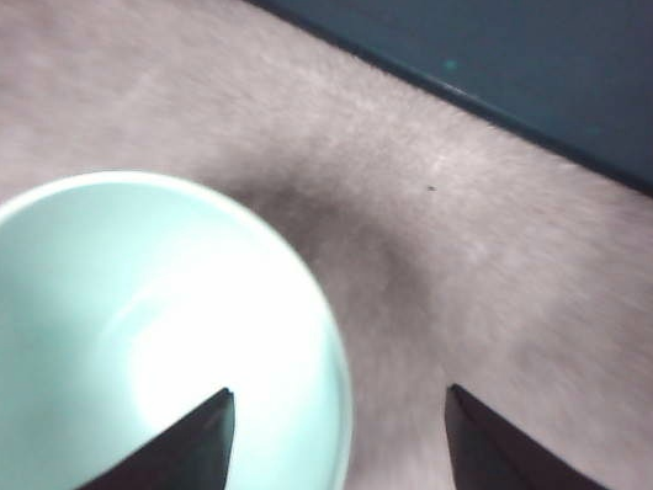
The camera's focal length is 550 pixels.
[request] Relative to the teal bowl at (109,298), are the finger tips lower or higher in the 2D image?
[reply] In the 2D image, the finger tips appear lower than the teal bowl at (109,298).
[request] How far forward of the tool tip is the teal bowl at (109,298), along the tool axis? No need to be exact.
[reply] Looks like 6 centimetres.
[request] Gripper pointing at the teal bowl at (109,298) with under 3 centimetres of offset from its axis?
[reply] No
